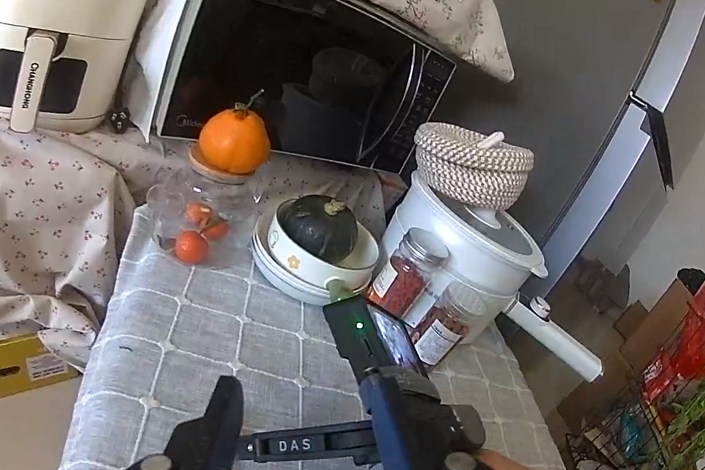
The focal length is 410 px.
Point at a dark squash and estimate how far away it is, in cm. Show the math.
Location: (322, 224)
Opposite edges: (280, 205), (355, 242)
Apparent size = √((355 − 280)² + (242 − 205)²) = 84 px
Actual size ≈ 11.0 cm
Depth = focal length × actual size / apparent size = 410 × 11.0 / 84 = 53.7 cm
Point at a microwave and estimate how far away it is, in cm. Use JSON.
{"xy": [343, 79], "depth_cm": 53.9}
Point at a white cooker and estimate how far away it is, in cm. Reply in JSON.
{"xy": [493, 254], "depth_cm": 46.3}
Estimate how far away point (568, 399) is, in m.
1.11
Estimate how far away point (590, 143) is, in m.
0.57
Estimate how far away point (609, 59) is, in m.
0.50
